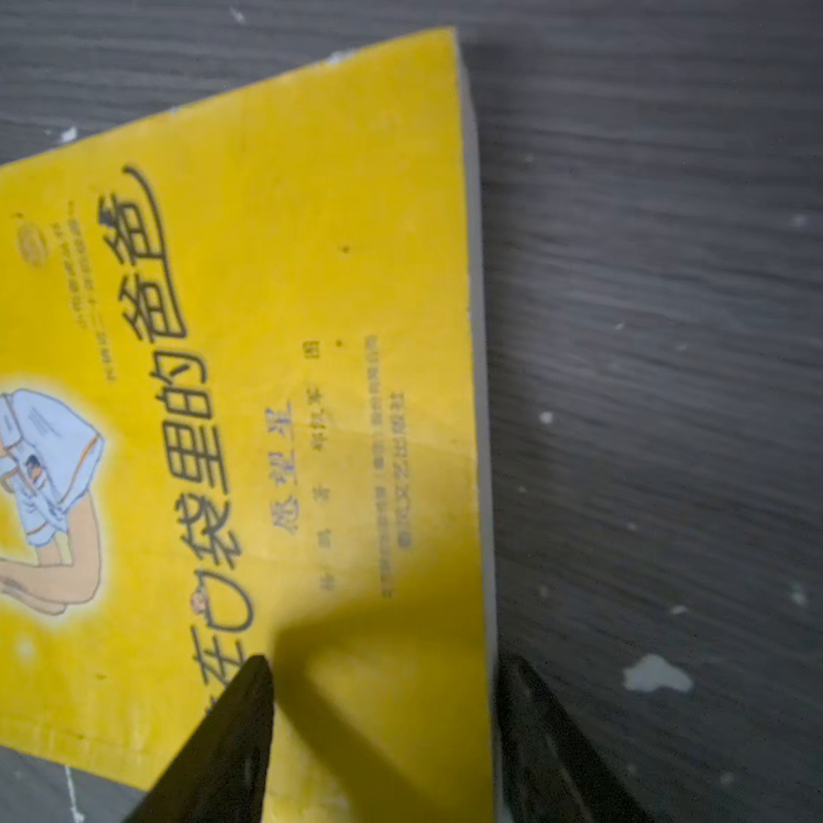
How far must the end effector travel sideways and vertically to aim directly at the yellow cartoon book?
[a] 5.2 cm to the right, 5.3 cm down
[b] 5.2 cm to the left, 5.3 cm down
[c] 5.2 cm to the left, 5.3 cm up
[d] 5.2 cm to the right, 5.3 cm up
[c] 5.2 cm to the left, 5.3 cm up

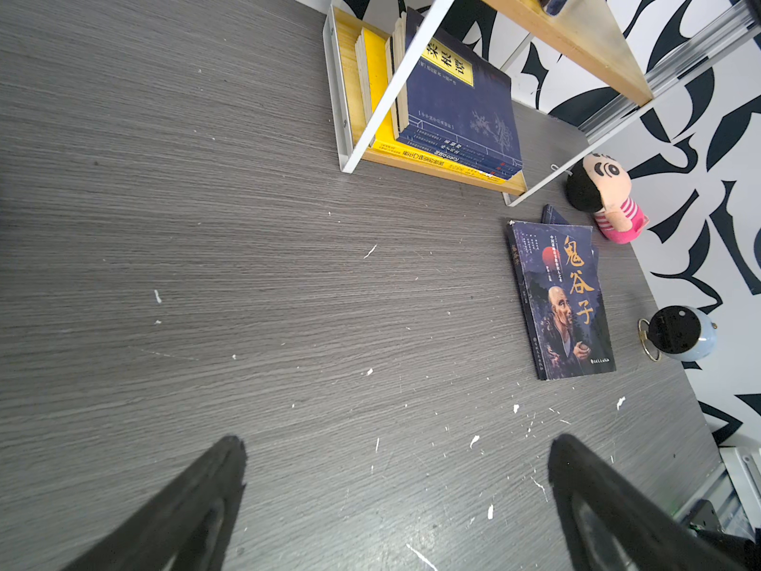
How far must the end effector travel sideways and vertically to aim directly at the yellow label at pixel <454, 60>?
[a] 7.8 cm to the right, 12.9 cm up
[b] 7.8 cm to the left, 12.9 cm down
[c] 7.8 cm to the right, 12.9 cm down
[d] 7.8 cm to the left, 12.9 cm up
[a] 7.8 cm to the right, 12.9 cm up

